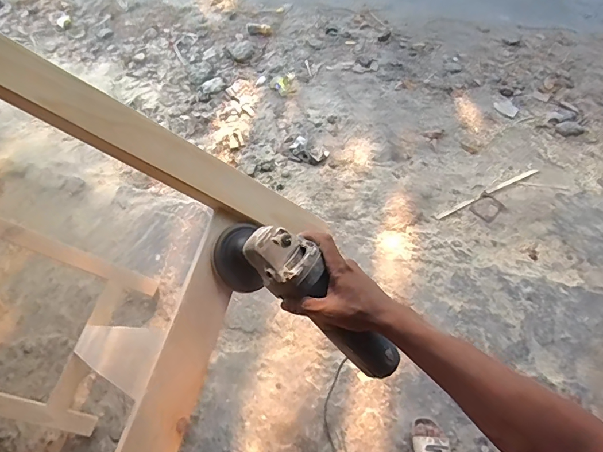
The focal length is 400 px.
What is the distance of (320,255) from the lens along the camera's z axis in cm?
49.4

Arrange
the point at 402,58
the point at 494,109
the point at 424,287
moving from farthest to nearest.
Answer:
the point at 402,58 > the point at 494,109 > the point at 424,287

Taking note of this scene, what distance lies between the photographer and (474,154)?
1.848 m

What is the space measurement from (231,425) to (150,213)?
0.956m

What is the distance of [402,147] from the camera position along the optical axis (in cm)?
187.7

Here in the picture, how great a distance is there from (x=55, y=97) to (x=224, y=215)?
24.1 cm

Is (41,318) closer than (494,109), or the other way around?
(41,318)

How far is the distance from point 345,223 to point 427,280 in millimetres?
384

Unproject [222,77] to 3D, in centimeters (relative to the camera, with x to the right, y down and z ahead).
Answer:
(-43.9, -82.8, 222.6)

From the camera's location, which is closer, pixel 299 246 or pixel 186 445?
pixel 299 246

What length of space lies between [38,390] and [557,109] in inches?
102.40

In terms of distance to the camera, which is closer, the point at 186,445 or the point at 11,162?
the point at 186,445

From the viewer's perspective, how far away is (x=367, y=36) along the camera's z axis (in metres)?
2.266

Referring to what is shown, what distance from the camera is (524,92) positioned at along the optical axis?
208.0cm

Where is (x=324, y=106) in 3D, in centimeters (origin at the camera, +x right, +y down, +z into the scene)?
(11.7, -61.5, 206.8)

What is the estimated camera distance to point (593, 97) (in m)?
2.070

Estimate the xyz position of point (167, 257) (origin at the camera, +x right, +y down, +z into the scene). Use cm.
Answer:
(-54.7, 12.8, 164.1)

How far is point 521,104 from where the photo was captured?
203.7 centimetres

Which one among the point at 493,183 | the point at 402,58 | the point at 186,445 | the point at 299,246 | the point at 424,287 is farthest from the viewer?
the point at 402,58

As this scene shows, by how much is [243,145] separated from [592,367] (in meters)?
1.672

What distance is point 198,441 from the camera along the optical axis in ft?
4.311

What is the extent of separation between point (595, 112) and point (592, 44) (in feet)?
1.672

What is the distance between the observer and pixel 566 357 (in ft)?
4.518
